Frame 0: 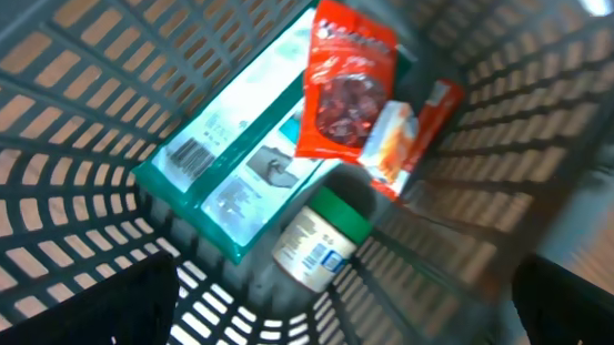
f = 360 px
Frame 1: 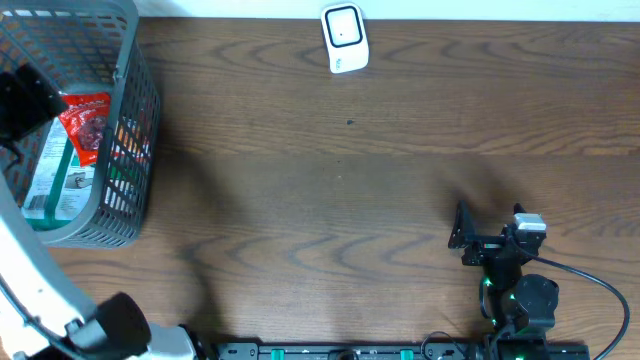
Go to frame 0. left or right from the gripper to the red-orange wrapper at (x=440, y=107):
Right.
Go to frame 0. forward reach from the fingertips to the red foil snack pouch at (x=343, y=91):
0.285 meters.
